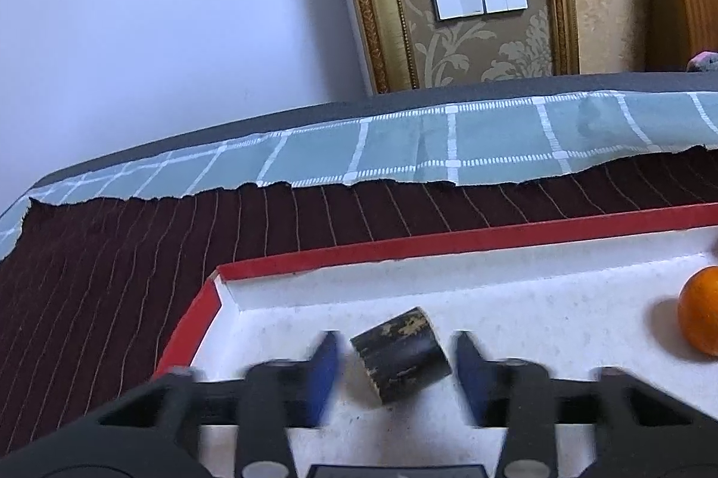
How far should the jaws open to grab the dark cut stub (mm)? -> around 33 mm
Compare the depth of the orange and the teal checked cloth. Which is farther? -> the teal checked cloth
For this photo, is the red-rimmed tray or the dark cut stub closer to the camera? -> the dark cut stub
